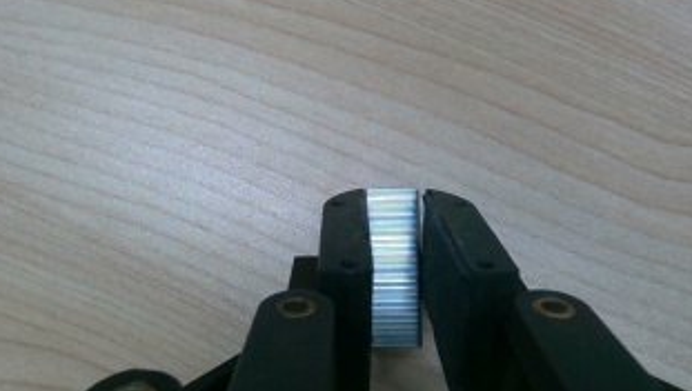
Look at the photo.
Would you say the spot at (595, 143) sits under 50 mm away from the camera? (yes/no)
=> No.
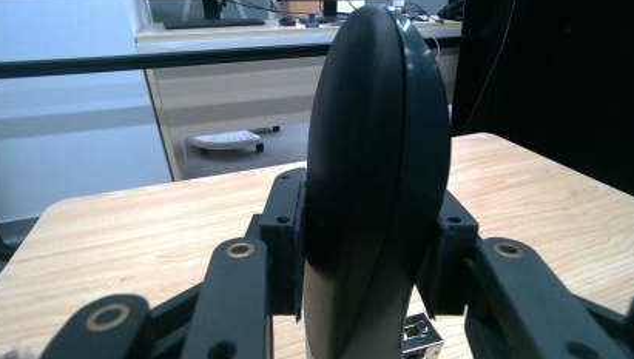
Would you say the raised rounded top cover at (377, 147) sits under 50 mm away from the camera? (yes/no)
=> No.
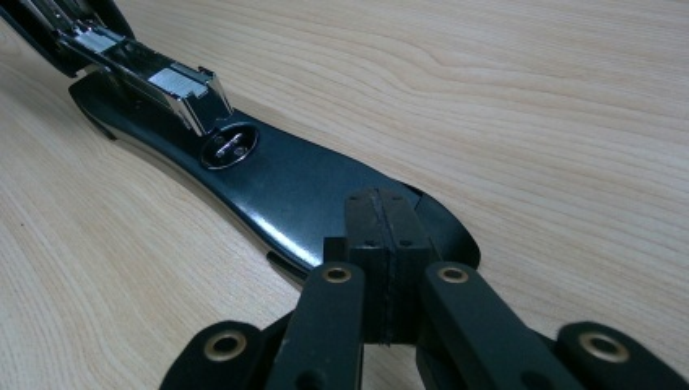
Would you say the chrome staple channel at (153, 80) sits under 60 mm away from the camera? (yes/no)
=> No.
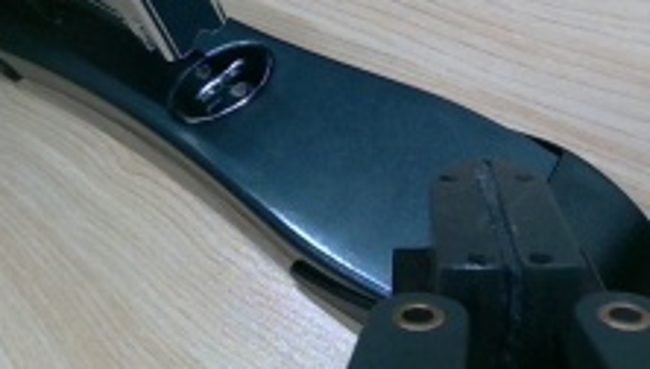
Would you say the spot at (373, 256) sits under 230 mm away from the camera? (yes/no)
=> Yes.
